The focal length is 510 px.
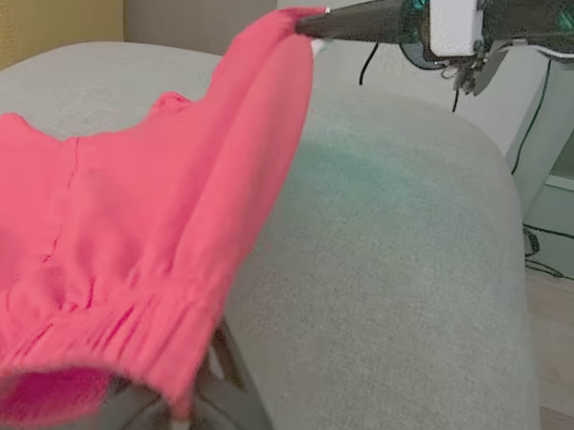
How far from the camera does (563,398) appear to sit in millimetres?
605

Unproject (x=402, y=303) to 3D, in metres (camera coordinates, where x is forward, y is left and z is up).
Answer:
(0.292, -0.062, -0.049)

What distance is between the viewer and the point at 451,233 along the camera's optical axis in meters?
0.36

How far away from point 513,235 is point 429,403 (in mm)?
183

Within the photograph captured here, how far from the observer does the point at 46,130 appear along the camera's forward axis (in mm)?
367

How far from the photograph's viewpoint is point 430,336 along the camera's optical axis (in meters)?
0.28

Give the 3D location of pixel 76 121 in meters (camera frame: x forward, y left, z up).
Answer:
(0.385, 0.162, 0.074)

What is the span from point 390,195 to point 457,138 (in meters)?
0.12

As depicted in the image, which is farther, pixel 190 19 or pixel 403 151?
pixel 190 19

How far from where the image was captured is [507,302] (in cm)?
33.0

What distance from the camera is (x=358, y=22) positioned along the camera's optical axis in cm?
32.8

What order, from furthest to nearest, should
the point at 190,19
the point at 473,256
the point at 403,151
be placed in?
the point at 190,19 → the point at 403,151 → the point at 473,256

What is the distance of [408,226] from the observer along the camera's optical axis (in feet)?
1.15

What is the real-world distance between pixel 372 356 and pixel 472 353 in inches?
2.44

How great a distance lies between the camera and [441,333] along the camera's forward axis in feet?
0.93

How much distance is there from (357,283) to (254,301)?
0.07 metres

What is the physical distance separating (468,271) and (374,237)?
0.197ft

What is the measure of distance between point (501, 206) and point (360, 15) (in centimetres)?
17.6

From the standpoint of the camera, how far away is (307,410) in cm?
21.7

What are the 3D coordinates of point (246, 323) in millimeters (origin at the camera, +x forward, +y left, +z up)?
(242, 19, -52)

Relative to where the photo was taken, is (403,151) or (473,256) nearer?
(473,256)

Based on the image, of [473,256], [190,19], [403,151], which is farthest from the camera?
[190,19]
